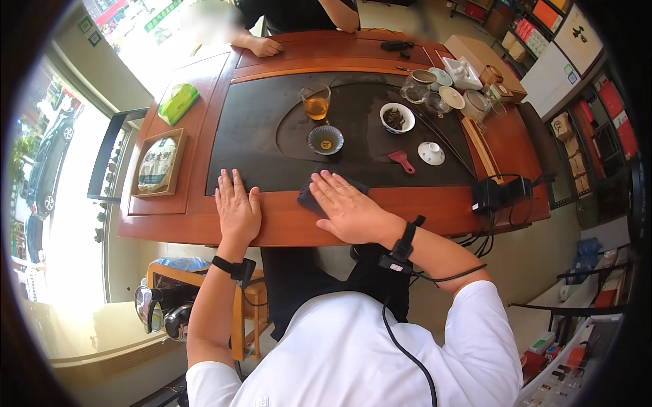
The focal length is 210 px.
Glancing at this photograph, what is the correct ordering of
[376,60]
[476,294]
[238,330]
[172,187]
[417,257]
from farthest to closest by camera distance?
[376,60], [238,330], [172,187], [417,257], [476,294]

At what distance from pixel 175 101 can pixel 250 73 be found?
28.3 cm

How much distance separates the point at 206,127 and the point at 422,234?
25.42 inches

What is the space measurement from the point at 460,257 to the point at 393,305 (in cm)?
24.1

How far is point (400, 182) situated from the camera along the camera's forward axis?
1.566ft

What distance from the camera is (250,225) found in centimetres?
41.3

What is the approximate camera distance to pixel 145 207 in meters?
0.46

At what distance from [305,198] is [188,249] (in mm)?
1138

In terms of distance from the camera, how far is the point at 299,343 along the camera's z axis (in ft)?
0.97

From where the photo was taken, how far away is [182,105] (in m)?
0.52

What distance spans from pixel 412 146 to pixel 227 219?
0.49 m

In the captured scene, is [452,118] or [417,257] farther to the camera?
[452,118]

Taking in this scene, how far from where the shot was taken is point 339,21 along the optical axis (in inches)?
23.13

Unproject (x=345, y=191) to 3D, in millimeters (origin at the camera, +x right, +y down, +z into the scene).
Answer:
(40, -25, 445)

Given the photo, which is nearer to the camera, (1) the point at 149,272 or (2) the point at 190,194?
(2) the point at 190,194

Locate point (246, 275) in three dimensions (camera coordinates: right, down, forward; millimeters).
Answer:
(-177, 161, 421)

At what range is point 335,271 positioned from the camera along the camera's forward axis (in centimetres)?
110.0

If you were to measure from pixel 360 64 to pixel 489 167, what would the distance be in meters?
0.54

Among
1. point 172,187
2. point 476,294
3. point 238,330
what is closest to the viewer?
point 476,294

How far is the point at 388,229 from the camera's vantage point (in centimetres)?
37.7

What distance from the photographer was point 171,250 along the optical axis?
109.9 cm

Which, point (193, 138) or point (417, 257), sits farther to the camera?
point (193, 138)

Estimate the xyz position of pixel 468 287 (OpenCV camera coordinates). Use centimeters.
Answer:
(24.6, 14.7, 27.9)
